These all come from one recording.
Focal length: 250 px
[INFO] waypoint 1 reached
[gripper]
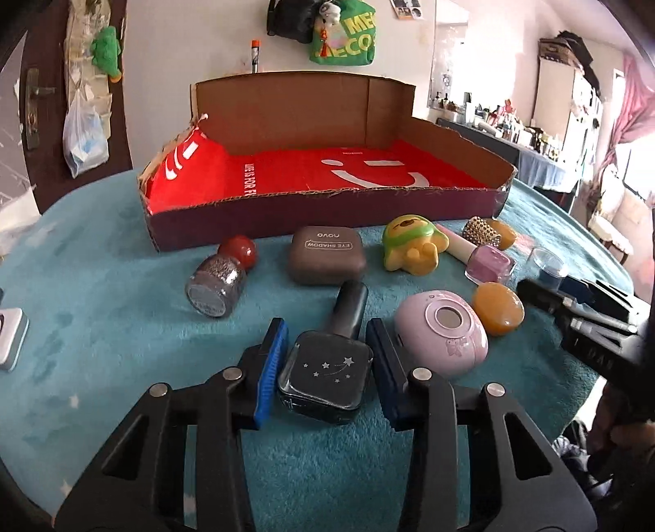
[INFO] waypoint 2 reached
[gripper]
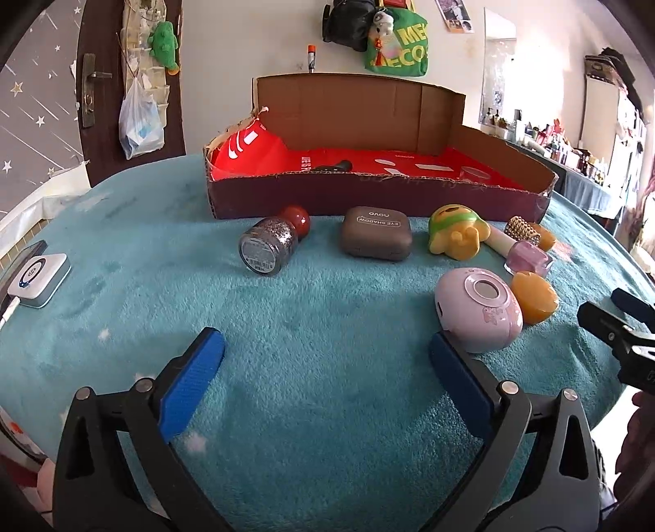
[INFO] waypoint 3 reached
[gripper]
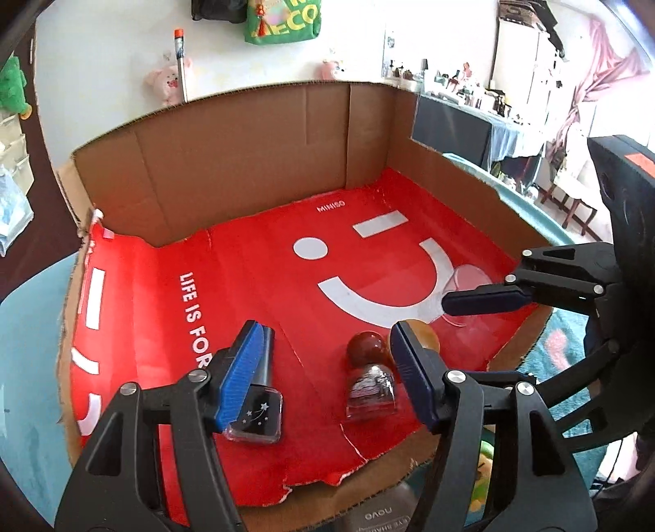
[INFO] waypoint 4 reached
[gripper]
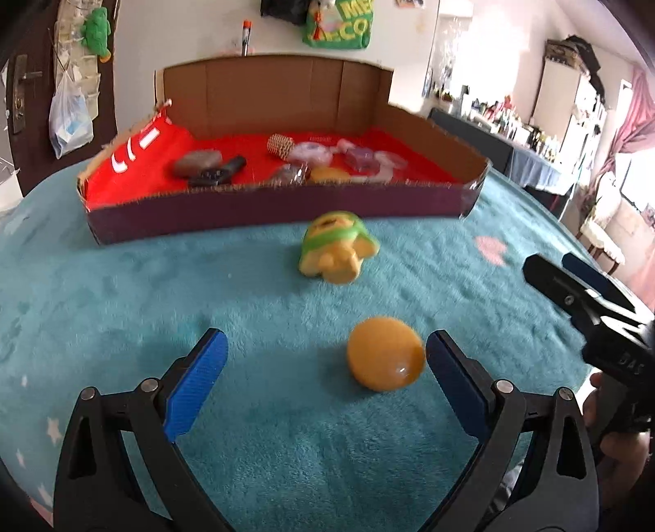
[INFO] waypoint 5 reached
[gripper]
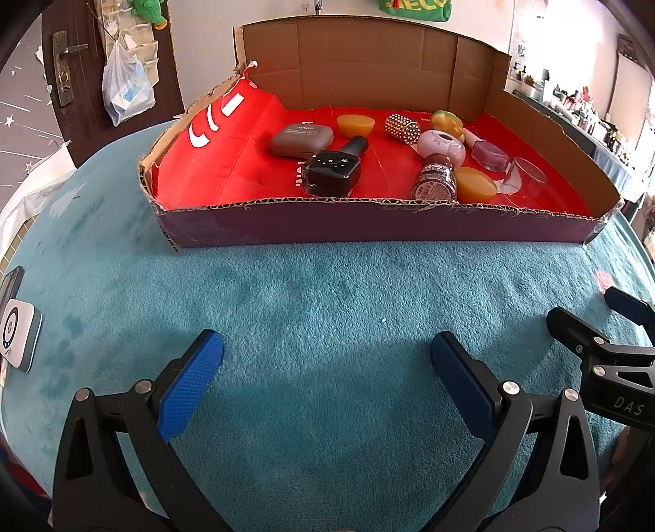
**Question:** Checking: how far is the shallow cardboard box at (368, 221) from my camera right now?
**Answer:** About 12.0 cm

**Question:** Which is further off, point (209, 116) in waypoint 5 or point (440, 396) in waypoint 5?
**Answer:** Point (209, 116) in waypoint 5

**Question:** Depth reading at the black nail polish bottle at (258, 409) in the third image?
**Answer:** About 11.6 cm

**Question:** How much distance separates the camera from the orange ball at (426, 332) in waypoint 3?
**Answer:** About 15.6 cm

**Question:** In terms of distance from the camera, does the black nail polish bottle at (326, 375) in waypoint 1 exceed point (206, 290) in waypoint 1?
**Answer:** No

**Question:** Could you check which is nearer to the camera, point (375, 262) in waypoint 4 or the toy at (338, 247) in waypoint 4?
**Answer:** The toy at (338, 247) in waypoint 4

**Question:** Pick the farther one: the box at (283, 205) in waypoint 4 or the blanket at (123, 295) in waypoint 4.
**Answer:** The box

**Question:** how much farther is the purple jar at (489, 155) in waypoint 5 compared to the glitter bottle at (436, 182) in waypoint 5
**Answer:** About 5.9 cm

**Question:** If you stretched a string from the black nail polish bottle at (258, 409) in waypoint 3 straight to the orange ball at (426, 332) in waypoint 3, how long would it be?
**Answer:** About 11.6 cm

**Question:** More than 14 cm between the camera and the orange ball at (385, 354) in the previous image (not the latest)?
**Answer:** No

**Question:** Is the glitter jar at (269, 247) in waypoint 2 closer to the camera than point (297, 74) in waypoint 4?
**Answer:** Yes

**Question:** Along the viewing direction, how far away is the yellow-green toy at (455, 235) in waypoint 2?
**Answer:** About 14.7 cm

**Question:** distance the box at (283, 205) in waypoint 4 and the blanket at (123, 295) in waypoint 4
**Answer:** About 12.6 cm

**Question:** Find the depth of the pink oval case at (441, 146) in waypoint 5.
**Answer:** About 18.0 cm

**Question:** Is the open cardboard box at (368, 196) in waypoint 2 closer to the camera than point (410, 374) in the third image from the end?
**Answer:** No

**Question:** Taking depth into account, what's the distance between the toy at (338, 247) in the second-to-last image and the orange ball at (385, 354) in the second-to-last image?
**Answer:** About 6.1 cm

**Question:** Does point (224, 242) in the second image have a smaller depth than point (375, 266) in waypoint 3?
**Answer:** Yes

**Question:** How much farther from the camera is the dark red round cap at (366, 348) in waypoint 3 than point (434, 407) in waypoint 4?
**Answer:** 4.2 cm

